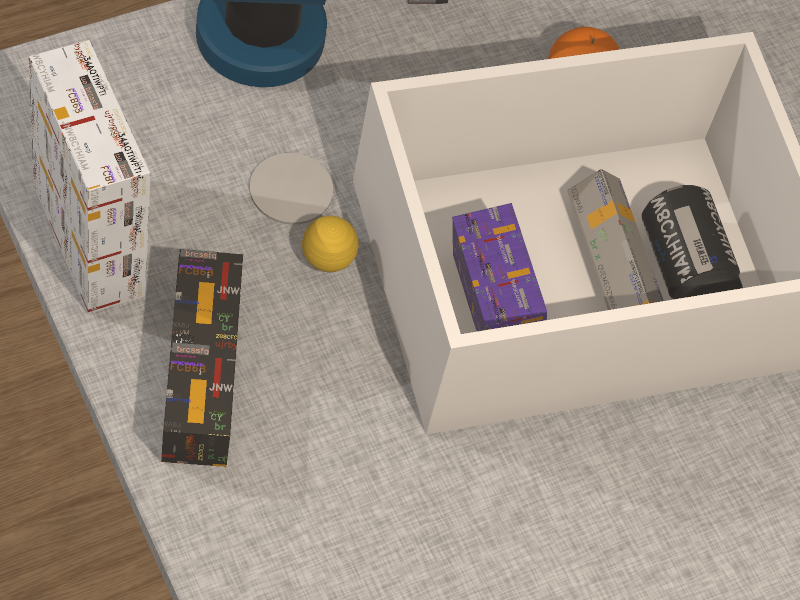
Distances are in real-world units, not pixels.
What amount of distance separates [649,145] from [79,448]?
1.121 metres

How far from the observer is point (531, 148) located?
2.232 metres

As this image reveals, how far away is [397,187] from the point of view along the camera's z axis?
2.040 metres

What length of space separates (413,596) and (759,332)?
42.1 centimetres

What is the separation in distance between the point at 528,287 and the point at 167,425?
14.80 inches

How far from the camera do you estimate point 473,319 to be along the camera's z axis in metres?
2.146

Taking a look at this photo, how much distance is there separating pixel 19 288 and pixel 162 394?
1165 mm

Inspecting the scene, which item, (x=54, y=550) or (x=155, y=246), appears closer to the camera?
(x=155, y=246)

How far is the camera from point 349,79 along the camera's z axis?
2289mm

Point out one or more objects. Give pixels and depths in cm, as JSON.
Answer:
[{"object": "jar", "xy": [690, 242], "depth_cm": 214.5}]

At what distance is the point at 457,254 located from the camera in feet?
7.053

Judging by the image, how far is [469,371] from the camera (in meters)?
1.987

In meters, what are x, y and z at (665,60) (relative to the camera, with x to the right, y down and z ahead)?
(0.266, -0.240, 2.152)

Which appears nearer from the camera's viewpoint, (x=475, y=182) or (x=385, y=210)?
(x=385, y=210)

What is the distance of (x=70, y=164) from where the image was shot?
1.955 metres

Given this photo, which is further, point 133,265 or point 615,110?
point 615,110

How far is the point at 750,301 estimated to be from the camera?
2.008 m

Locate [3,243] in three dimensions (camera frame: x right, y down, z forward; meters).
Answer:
(-0.594, -0.085, 3.216)
